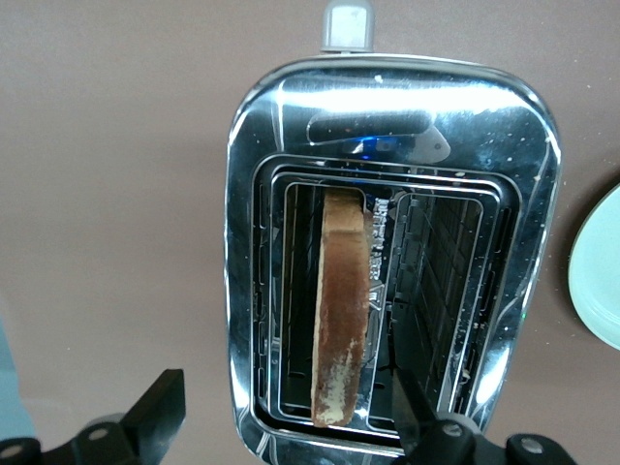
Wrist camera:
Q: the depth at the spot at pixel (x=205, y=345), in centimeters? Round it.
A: 44 cm
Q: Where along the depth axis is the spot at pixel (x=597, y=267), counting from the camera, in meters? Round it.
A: 0.34 m
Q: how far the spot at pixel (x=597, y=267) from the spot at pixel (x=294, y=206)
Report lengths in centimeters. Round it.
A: 31 cm
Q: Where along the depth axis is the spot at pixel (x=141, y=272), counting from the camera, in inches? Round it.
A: 17 in
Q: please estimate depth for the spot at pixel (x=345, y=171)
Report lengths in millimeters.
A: 165 mm
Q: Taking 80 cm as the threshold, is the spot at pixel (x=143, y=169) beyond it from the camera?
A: no
